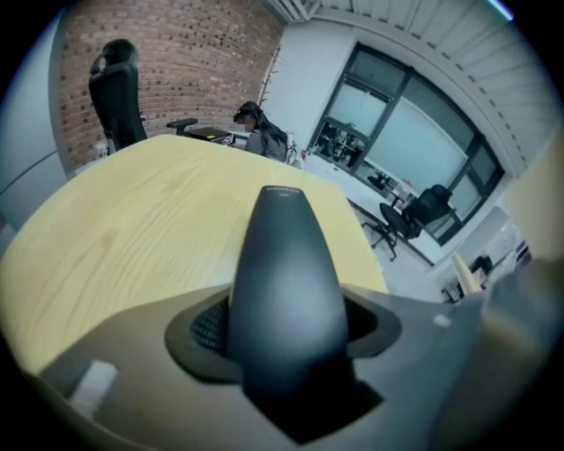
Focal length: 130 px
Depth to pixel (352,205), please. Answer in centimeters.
Approx. 209.0 centimeters.
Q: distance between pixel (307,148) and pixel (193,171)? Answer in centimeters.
Approx. 229.0 centimeters.
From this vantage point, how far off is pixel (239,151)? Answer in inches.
Approx. 13.3 inches.
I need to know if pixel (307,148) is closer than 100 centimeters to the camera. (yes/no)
No.
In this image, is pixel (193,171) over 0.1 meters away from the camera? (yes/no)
Yes.
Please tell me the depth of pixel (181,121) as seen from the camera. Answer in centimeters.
Approx. 56.1 centimeters.
